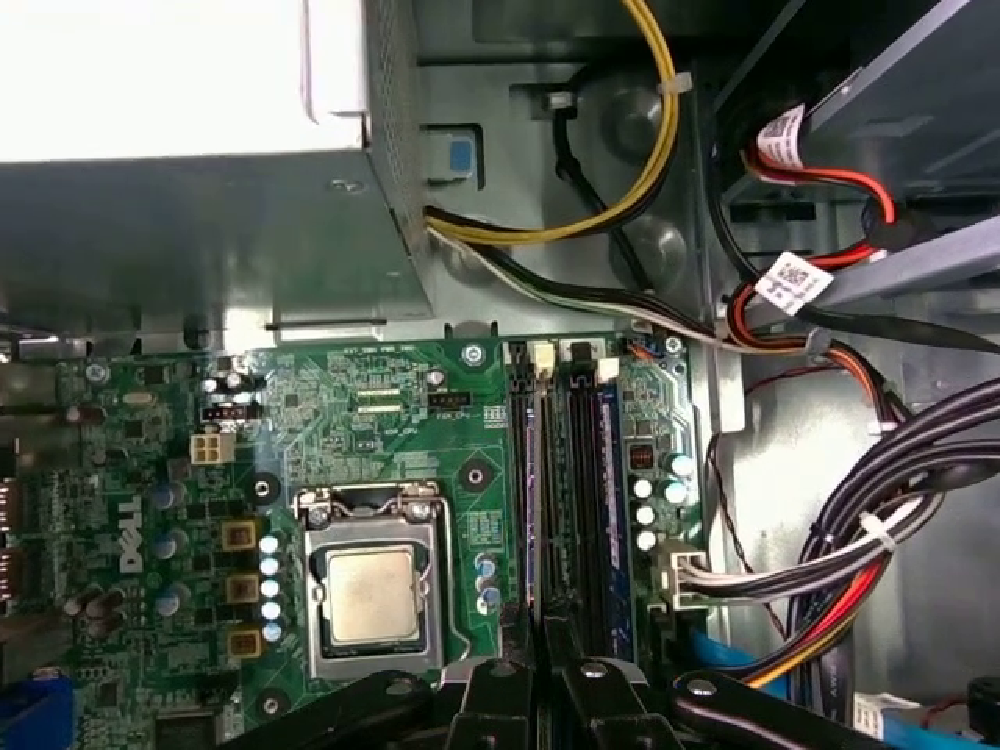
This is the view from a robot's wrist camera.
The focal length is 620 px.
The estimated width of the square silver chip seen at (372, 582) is 31 millimetres.
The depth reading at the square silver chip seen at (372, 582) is 212 millimetres.
